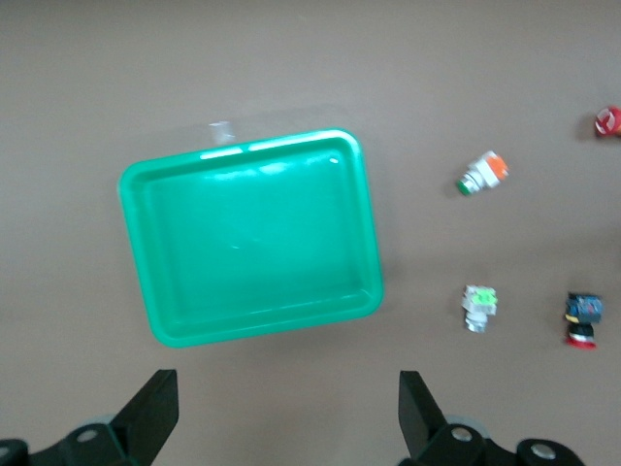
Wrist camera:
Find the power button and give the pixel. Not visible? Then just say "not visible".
not visible
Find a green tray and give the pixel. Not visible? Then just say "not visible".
(247,233)
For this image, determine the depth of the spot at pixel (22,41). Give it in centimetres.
50.4 centimetres
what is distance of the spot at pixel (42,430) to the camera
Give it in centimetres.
57.5 centimetres
